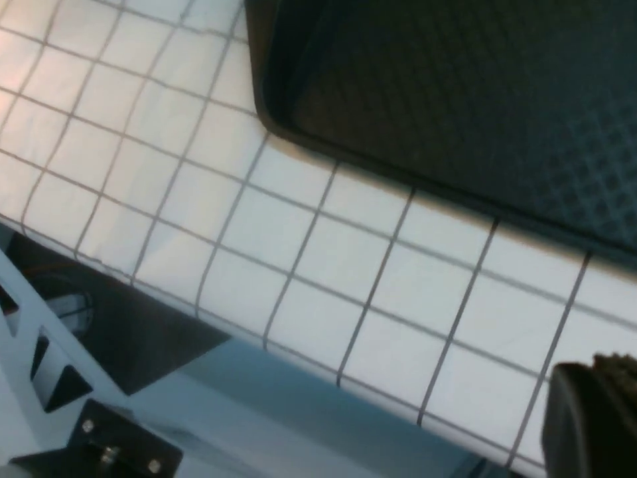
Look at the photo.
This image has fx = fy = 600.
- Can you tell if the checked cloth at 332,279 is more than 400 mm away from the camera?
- No.
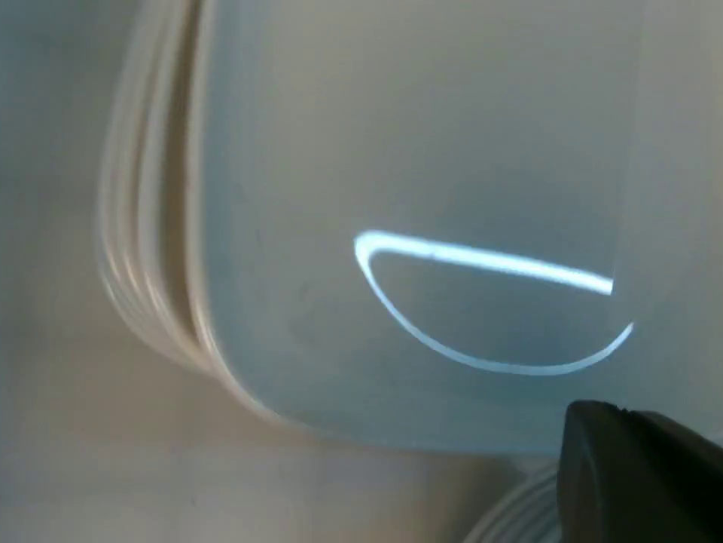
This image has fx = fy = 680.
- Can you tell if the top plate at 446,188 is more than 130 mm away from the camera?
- Yes.
